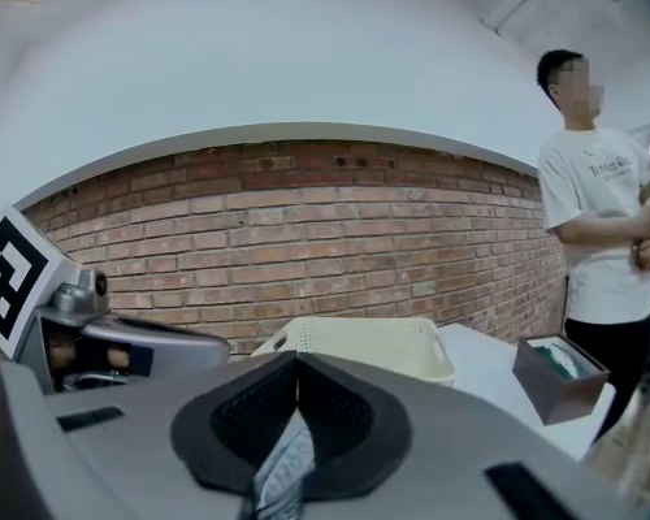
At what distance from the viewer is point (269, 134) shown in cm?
48.3

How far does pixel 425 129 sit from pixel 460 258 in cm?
50.3

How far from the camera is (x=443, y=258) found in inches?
27.87

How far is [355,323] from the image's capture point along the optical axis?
1.646ft

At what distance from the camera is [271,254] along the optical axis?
1.897 feet

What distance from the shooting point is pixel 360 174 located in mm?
630

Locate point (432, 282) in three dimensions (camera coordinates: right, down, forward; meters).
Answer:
(0.404, 0.085, 0.699)

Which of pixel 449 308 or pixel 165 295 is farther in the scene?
pixel 449 308

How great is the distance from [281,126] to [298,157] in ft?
0.440

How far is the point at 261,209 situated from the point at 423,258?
0.581 metres

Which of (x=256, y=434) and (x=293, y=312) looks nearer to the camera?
(x=256, y=434)

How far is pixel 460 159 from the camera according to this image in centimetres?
72.3

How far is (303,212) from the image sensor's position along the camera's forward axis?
23.42 inches

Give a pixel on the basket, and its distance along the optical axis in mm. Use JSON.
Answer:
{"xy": [363, 341], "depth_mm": 496}

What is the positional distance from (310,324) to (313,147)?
55.4 centimetres

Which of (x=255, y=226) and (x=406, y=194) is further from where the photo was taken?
(x=406, y=194)

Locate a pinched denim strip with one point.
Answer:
[282, 475]

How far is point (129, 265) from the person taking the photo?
474 mm

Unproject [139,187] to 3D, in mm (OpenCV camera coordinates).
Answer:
(-615, -247, 471)
